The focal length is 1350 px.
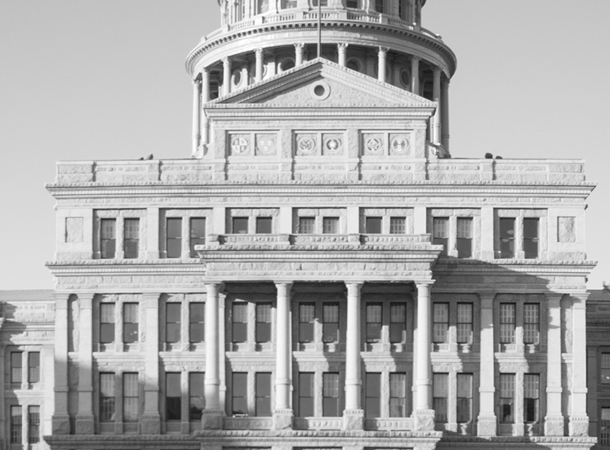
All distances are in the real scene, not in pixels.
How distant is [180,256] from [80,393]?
8482 millimetres

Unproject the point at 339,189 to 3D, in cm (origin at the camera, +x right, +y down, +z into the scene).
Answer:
(175, -180, 6792)

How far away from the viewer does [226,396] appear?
6673 cm

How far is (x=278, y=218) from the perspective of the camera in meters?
68.1

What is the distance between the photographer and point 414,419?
64.8 metres

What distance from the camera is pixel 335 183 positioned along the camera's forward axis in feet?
223

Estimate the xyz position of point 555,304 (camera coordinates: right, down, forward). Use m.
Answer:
(12.65, 4.03, 67.91)

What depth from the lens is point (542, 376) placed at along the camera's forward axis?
67792mm

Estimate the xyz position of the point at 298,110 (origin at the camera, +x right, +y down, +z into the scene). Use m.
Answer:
(-0.35, -5.82, 68.37)

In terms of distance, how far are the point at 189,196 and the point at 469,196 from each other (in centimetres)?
1425

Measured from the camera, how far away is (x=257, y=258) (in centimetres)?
6502

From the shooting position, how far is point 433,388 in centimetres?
6759

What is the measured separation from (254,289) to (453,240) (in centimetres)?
1041

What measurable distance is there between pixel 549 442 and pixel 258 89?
2294 cm

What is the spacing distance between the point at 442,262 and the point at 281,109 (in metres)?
11.2

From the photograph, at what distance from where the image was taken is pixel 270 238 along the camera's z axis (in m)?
65.6

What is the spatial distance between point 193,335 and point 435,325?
12280 mm

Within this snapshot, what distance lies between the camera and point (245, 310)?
223 ft
